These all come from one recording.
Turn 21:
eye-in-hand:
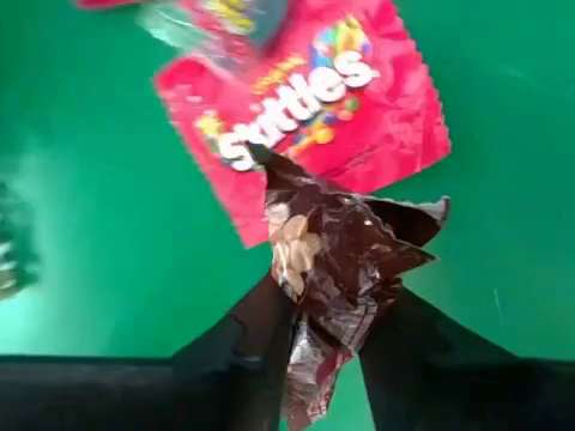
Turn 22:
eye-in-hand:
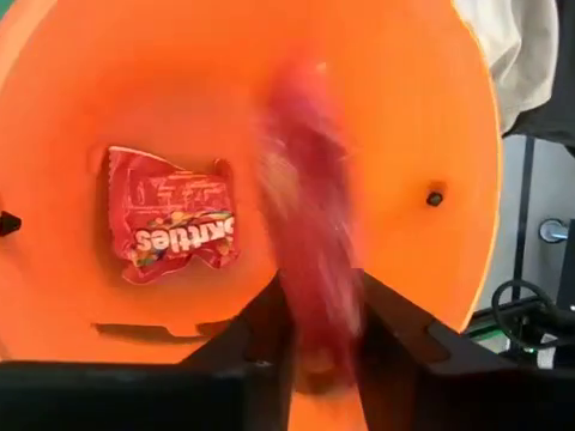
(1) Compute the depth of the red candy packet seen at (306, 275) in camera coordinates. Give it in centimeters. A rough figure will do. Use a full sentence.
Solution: The range from the camera to the red candy packet seen at (306, 275) is 8 cm.
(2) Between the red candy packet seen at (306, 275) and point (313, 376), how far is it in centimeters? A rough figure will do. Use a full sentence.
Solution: The actual distance between point (313, 376) and the red candy packet seen at (306, 275) is close to 2 cm.
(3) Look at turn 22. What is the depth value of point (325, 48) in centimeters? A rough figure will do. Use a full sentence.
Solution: Relative to the camera, point (325, 48) sits at a depth of 17 cm.
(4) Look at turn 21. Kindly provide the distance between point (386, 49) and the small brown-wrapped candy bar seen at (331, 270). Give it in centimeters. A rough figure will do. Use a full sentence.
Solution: Point (386, 49) and the small brown-wrapped candy bar seen at (331, 270) are 8 cm apart.
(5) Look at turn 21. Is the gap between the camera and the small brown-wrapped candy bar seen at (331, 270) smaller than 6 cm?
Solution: nope
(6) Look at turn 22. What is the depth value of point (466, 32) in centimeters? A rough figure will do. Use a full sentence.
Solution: Seen from the camera, point (466, 32) lies at a depth of 14 cm.
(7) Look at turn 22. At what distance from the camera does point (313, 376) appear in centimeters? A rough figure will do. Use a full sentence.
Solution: Judging by eye, point (313, 376) is 8 cm from the camera.
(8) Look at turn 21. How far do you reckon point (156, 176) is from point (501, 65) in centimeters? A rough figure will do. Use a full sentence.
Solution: The Euclidean distance from point (156, 176) to point (501, 65) measures 13 cm.
